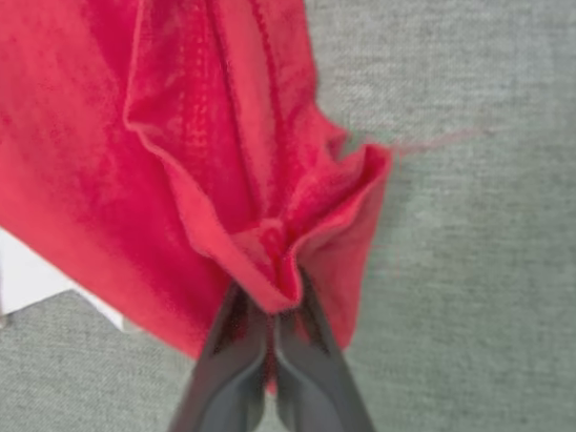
pixel (290, 150) distance from viewpoint (cm): 11.9
3D distance between pixel (405, 347) and pixel (415, 193) (cm): 3.8
line length pixel (21, 189) to pixel (472, 94) (cm): 10.5
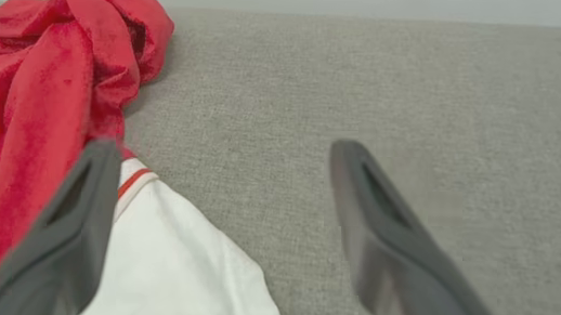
pixel (413, 74) distance from viewpoint (cm): 37.4
3D distance between pixel (482, 64) and pixel (181, 113) (cm): 21.9
line length pixel (522, 56) to pixel (274, 212) (cm): 24.5
